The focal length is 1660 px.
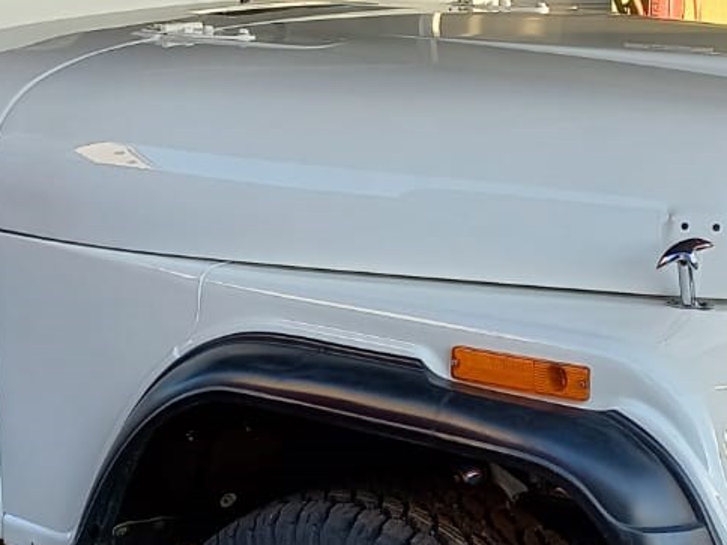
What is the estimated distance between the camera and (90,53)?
2.84 metres

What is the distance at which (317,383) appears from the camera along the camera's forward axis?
218cm

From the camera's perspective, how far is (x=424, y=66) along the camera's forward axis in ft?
8.31

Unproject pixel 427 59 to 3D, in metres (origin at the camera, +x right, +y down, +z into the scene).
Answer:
(0.10, -0.33, 2.60)

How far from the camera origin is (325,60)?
104 inches

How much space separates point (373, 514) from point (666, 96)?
69cm

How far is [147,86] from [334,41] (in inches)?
15.0

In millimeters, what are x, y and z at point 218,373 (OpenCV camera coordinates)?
(-197, 138, 2268)

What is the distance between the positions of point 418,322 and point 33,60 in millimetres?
1027

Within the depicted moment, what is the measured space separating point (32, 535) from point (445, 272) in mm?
899

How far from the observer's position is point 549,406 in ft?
6.62

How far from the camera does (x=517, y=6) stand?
3725mm

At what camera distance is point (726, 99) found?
224 centimetres

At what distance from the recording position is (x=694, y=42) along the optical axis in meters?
2.72

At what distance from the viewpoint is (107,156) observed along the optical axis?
2.53 m

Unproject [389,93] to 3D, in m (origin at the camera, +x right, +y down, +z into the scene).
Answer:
(0.04, -0.26, 2.42)
